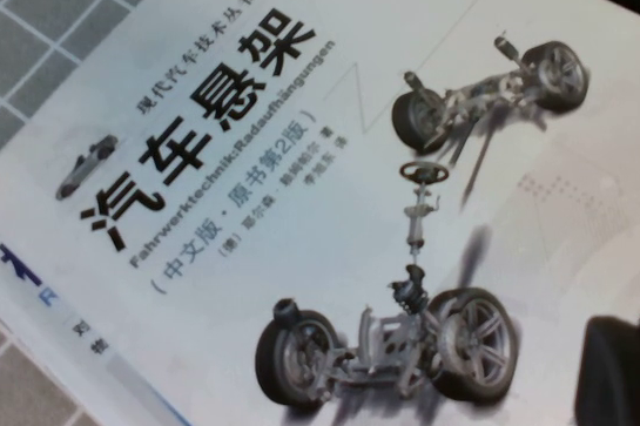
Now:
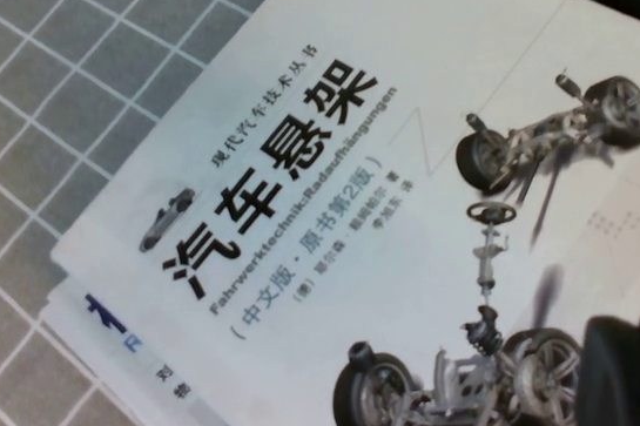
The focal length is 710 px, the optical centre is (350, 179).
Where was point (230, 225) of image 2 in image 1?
[155, 176]
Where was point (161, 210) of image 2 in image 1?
[81, 157]
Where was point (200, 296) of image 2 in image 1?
[119, 248]
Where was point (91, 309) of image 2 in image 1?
[4, 259]
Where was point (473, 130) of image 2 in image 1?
[411, 89]
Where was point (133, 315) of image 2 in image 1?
[48, 266]
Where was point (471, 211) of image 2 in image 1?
[404, 170]
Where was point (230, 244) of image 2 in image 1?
[154, 195]
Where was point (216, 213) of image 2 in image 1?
[140, 162]
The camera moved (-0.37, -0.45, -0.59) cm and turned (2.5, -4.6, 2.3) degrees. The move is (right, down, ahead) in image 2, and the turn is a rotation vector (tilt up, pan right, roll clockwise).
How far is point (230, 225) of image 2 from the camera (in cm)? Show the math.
In image 1: (155, 176)
Lens distortion: small
Without the rotation = (155, 176) rotated by (-2.5, 4.6, -2.3) degrees = (216, 213)
Parallax in x = 216 - 230 = -14 px
Pixels from centre = 216 - 350 = -134 px
Depth = (focal length · move right - pixels from centre · move ahead) / parallax = (710 · (-0.37) - (-134) · (-0.59)) / (-14) = (-262.7 - 79.06) / (-14) = -341.76 / (-14) = 24.4 cm
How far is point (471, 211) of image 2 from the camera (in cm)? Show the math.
In image 1: (404, 170)
Lens distortion: small
Without the rotation = (404, 170) rotated by (-2.5, 4.6, -2.3) degrees = (462, 198)
Parallax in y = 198 - 211 = -13 px
Pixels from centre = 198 - 179 = 19 px
Depth = (focal length · move down - pixels from centre · move ahead) / parallax = (710 · (-0.45) - 19 · (-0.59)) / (-13) = (-319.5 - (-11.21)) / (-13) = -308.29 / (-13) = 23.7 cm
